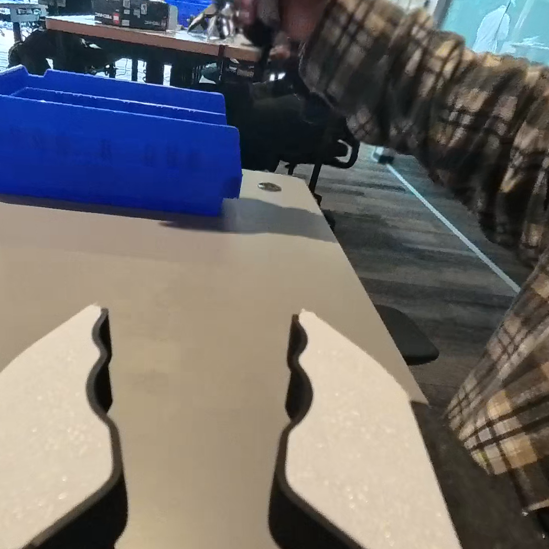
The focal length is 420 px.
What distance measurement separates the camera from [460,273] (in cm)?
251.6

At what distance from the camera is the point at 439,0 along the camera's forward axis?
12.781 feet

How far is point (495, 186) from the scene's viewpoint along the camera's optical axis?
456 mm

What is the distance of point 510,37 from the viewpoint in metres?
3.571

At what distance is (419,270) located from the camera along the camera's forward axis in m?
2.421

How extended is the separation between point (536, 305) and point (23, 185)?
19.63 inches

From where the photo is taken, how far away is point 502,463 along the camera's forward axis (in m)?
0.270

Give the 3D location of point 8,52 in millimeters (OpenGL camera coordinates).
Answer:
(-2590, 2093, -4103)

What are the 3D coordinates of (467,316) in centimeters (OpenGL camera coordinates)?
(84.6, -22.5, -208.2)

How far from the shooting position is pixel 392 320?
0.521 meters

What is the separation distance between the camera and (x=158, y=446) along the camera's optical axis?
8.42 inches

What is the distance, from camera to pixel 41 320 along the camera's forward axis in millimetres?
283

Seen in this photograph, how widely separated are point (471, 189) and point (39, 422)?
1.567 feet

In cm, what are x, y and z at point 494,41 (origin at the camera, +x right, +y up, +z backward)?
(150.6, 159.3, -368.0)
